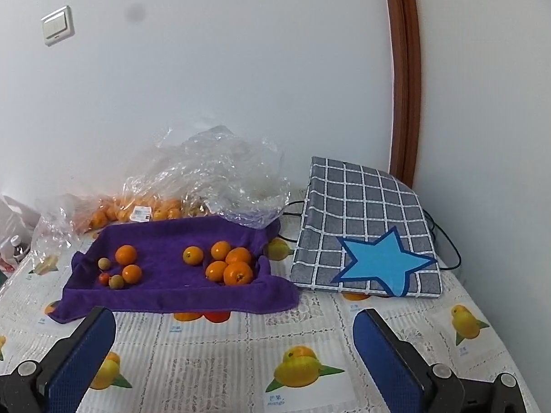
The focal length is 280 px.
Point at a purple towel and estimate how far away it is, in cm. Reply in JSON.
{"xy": [192, 292], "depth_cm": 37.6}
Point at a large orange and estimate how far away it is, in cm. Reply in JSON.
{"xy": [238, 273], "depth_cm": 39.5}
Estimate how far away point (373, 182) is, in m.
0.52
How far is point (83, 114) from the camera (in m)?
0.59
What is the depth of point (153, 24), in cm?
47.8
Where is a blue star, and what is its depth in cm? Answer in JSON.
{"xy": [381, 261], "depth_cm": 38.8}
